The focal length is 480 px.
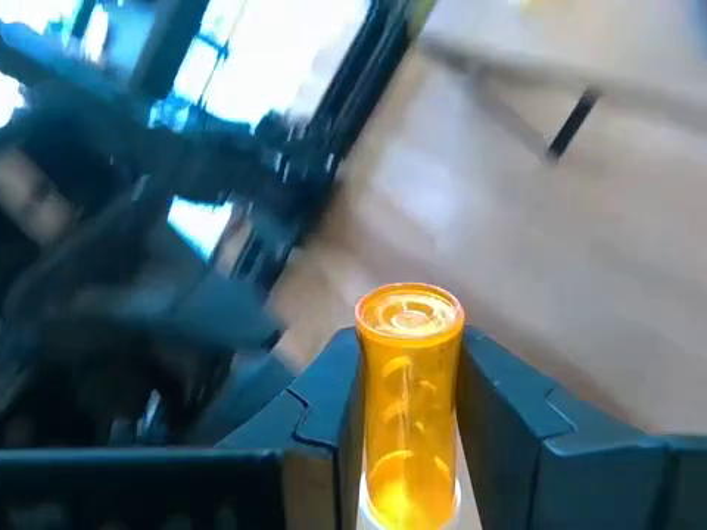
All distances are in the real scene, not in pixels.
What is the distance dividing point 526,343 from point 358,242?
201mm

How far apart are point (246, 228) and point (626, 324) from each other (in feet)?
1.547

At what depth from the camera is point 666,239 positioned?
26.4 cm

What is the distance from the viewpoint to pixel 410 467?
3.85 inches

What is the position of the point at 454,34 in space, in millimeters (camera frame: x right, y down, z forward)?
(47, -107, 221)

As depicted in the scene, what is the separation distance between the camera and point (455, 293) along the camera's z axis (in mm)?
362

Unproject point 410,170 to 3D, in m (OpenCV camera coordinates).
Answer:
(0.052, -0.087, 0.435)

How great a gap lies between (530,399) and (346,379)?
29 mm

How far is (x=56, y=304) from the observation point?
16.7 cm

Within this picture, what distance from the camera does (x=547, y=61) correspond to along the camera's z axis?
7.05 inches

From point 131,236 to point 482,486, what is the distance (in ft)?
0.494

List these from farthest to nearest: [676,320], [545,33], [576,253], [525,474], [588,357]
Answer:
[576,253]
[588,357]
[676,320]
[545,33]
[525,474]

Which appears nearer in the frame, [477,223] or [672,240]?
[672,240]

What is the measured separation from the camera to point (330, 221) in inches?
19.93

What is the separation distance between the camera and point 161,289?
7.16 inches

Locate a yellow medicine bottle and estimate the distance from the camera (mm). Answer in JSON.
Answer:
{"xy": [407, 398], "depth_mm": 93}

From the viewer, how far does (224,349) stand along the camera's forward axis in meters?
0.185

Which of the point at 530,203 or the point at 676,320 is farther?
the point at 530,203
